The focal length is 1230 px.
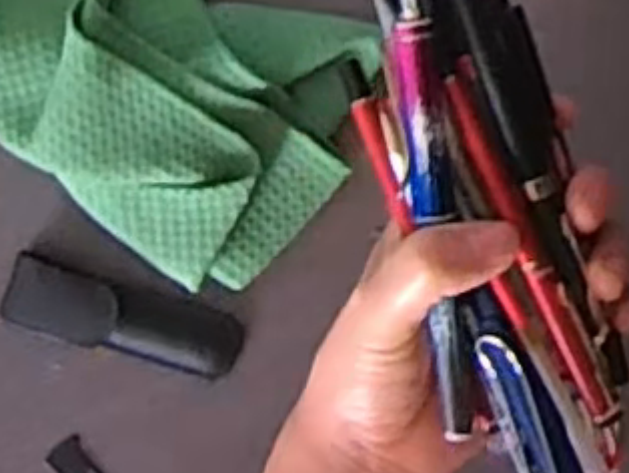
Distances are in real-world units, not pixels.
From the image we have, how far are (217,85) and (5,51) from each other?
85mm

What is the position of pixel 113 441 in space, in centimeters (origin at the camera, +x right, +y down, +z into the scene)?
(-8.7, 8.8, 54.1)

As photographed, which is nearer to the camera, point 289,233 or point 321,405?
point 321,405

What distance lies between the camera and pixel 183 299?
511 mm

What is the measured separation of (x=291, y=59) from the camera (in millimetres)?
480

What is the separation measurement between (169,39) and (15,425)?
0.606ft

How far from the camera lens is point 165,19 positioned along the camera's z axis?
471 millimetres

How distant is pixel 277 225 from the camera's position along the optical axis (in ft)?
1.645

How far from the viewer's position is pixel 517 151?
1.293 ft

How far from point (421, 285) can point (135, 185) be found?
0.140m

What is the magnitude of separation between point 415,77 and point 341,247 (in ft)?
0.458

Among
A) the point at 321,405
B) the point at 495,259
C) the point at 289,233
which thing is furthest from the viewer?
the point at 289,233

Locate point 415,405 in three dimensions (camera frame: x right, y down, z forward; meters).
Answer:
(0.034, 0.057, 0.422)

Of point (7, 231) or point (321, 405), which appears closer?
point (321, 405)

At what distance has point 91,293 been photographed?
0.511 meters

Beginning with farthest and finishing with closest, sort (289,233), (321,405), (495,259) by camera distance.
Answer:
(289,233)
(321,405)
(495,259)

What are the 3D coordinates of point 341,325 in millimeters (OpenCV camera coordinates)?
(9, 30, 420)

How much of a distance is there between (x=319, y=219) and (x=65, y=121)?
0.370 feet

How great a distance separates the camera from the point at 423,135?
389 millimetres

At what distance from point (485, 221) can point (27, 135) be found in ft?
0.619

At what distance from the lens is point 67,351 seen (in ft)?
1.734

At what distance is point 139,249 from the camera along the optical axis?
0.498 metres

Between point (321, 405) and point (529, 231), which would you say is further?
point (321, 405)
